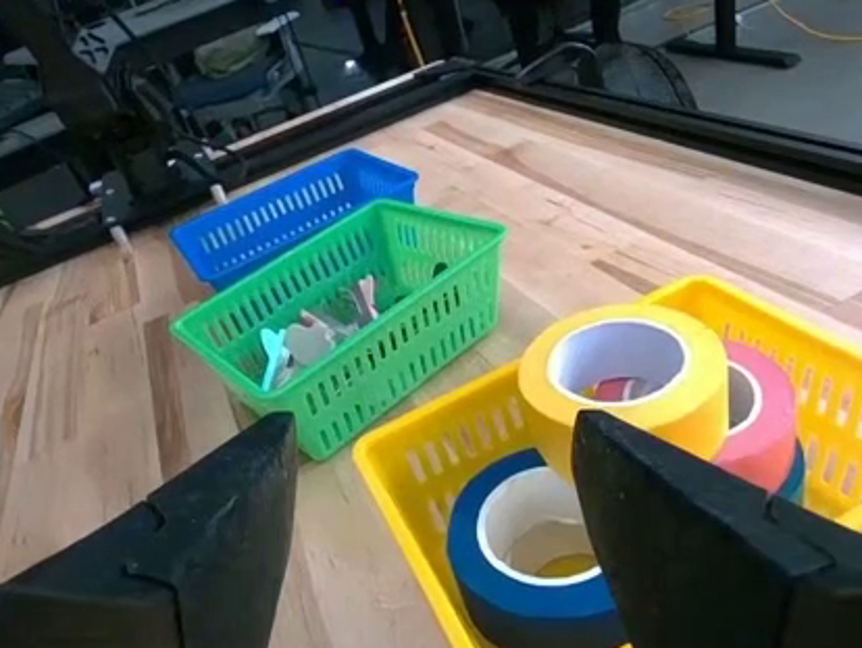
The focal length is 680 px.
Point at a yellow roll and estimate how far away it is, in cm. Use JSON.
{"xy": [644, 342], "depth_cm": 21.8}
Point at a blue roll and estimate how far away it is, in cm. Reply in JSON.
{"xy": [796, 467], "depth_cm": 20.8}
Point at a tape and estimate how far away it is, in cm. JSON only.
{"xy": [542, 613], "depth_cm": 17.2}
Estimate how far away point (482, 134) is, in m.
0.633
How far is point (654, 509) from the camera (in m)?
0.081
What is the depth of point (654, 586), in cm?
8.1
